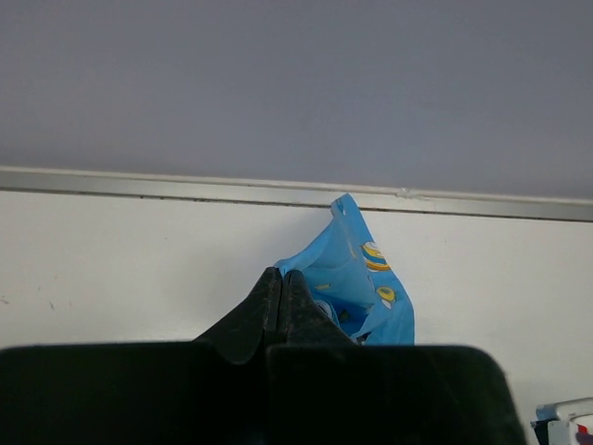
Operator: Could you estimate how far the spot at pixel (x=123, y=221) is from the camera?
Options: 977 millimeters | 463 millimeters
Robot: 463 millimeters
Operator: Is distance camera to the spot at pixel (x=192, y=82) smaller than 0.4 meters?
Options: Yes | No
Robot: Yes
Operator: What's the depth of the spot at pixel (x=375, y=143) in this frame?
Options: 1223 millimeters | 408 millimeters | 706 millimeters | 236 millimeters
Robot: 408 millimeters
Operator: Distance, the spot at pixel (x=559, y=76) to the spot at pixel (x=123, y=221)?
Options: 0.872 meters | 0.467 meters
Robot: 0.467 meters
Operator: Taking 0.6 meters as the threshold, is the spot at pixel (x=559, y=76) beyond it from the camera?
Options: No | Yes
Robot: No
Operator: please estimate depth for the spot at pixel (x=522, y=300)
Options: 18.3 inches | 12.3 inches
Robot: 18.3 inches
